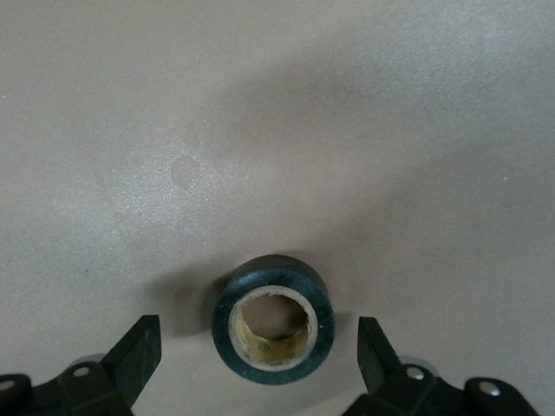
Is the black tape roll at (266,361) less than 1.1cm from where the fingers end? No.
